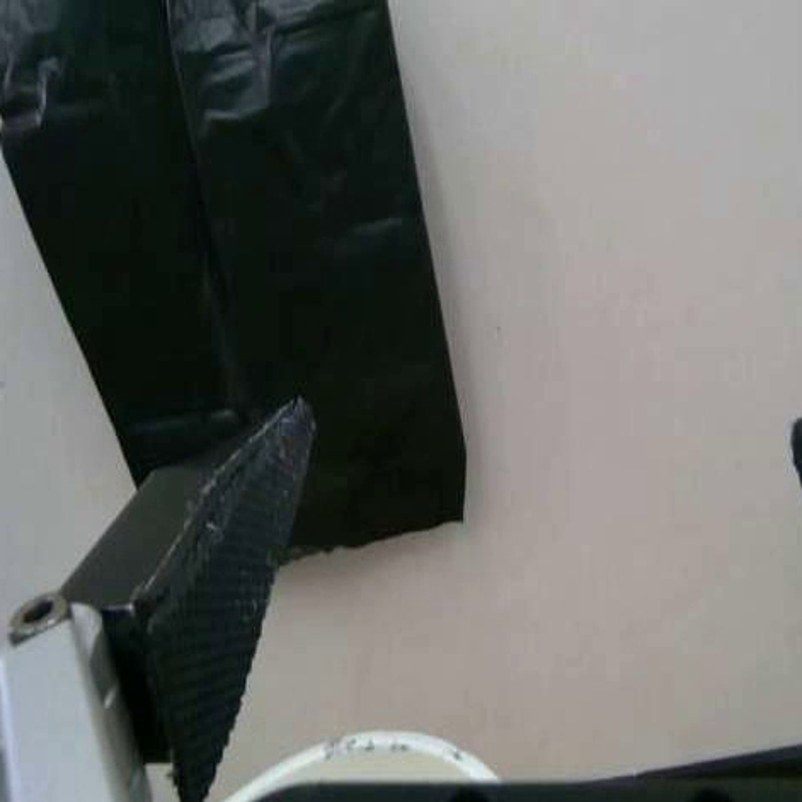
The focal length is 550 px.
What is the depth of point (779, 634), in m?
0.565
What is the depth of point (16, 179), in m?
0.424
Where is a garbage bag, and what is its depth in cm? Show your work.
Pixel: (208, 157)
Edge pixels: (57, 292), (425, 227)
Span in the image = √((425 - 57)² + (292 - 227)²) = 374 px
Actual span ≈ 30.9 cm
Distance from the camera = focal length × actual span / span in the image = 550 × 30.9 / 374 = 45.4 cm
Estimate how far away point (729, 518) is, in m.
0.541
